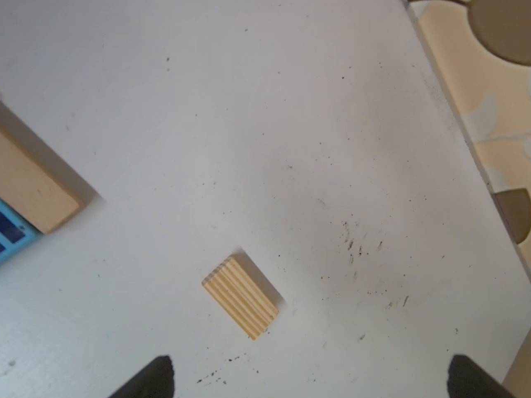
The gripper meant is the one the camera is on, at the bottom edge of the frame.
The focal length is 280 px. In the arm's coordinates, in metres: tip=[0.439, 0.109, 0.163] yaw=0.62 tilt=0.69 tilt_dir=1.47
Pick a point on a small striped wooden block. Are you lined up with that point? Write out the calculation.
Small striped wooden block: pixel (239, 296)
Spot straight below the gripper: (221, 290)
Gap right in the picture ≈ 0.015 m
Gap up in the picture ≈ -0.005 m
Picture right, in the arm's axes = (cos(yaw), sin(yaw)) = (cos(0.62), sin(0.62)) = (0.814, 0.581)
Picture up, in the arm's axes = (-sin(yaw), cos(yaw)) = (-0.581, 0.814)
Move = gap right * picture right + gap up * picture up = 0.015 * (0.814, 0.581) + (-0.005) * (-0.581, 0.814) = (0.015, 0.005) m
Goal = tip + move = (0.439, 0.109) + (0.015, 0.005) = (0.454, 0.114) m
Distance to move = sqrt(0.015^2 + 0.005^2) = 0.016 m
Lined up (within 0.02 m)? 0.016 < 0.02, so yes
